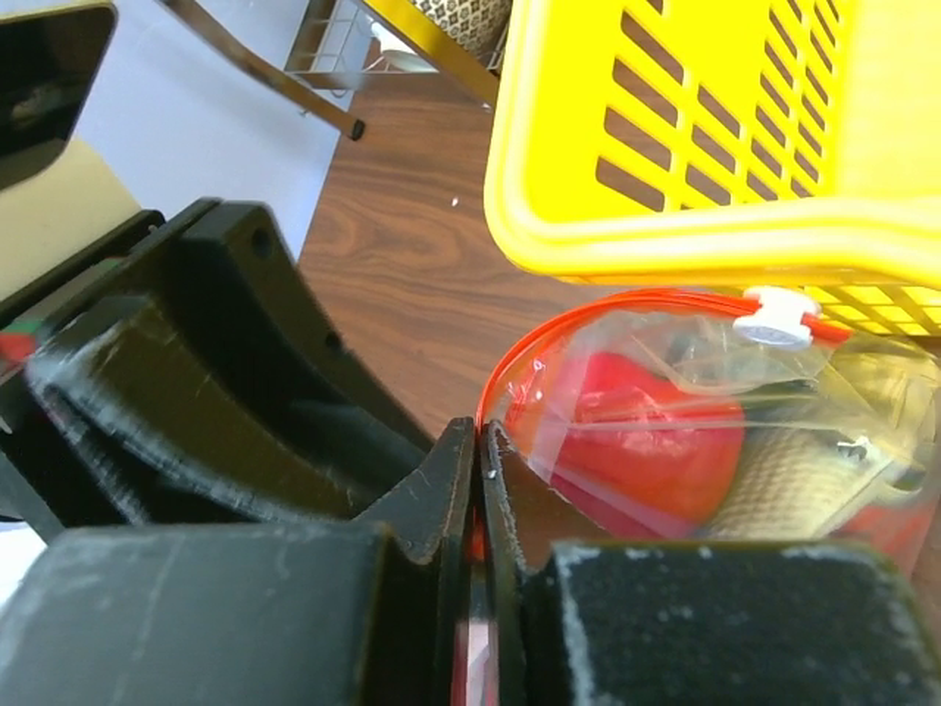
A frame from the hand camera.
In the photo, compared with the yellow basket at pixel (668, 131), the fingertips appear lower.
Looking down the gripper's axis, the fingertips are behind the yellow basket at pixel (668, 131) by 98 mm.
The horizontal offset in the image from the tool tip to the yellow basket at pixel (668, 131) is 63 mm to the right.
